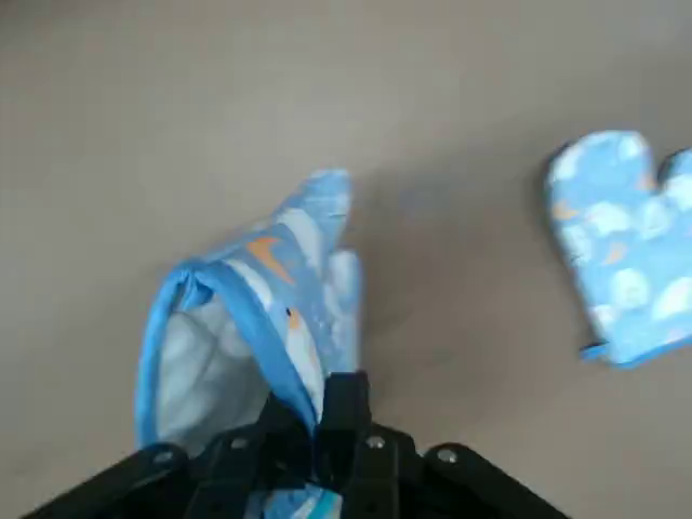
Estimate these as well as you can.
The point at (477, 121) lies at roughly 420 millimeters from the camera.
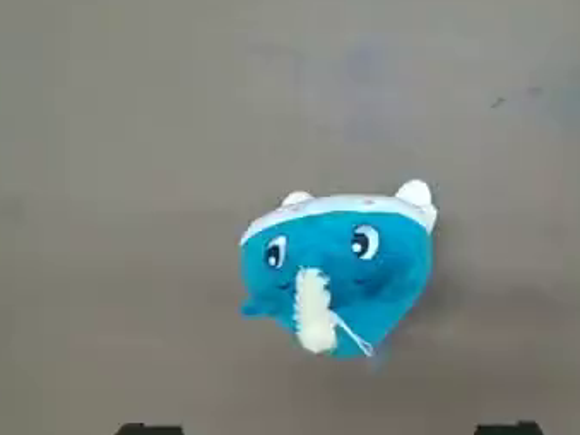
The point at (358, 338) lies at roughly 448 millimeters from the camera.
